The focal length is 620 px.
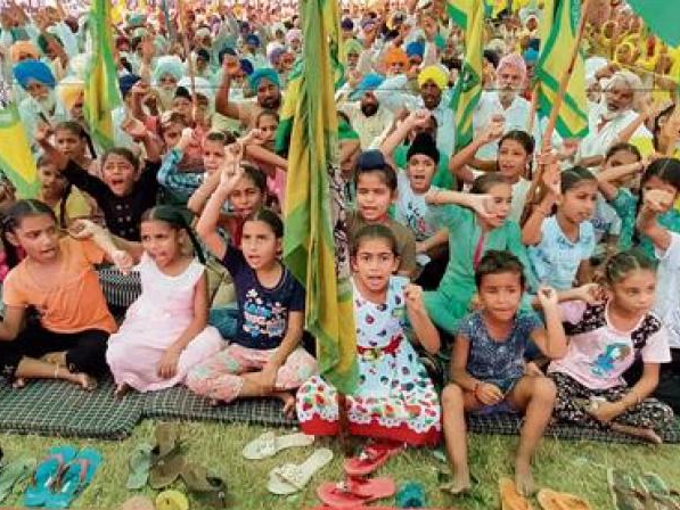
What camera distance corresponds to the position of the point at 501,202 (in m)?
3.22

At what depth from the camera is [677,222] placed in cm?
389

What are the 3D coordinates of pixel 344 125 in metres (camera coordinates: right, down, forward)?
(0.04, -1.00, 4.77)

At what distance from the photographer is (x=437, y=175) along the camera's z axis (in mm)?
4445

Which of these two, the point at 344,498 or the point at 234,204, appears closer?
the point at 344,498

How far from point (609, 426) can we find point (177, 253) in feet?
7.83

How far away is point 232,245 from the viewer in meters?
3.56

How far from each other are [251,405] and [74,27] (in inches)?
395

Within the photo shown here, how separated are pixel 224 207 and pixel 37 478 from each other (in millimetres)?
2057

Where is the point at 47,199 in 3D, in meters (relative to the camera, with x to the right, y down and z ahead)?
(-2.02, -0.38, 4.22)

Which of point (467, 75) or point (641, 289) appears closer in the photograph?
point (641, 289)

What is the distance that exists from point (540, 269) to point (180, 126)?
2.93 m

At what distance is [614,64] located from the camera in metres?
7.90

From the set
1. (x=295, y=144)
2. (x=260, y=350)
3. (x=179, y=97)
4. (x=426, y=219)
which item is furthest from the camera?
(x=179, y=97)

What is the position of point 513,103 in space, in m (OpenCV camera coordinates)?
(1.63, -1.43, 5.82)

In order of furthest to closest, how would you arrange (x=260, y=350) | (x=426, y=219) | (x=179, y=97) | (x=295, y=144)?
(x=179, y=97) → (x=426, y=219) → (x=260, y=350) → (x=295, y=144)

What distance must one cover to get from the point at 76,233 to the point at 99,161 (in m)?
1.09

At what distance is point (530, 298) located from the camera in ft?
11.1

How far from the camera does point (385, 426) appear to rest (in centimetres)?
290

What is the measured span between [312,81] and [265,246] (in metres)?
1.05

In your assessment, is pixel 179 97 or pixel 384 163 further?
pixel 179 97

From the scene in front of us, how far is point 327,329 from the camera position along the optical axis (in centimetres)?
250

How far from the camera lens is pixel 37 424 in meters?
3.02
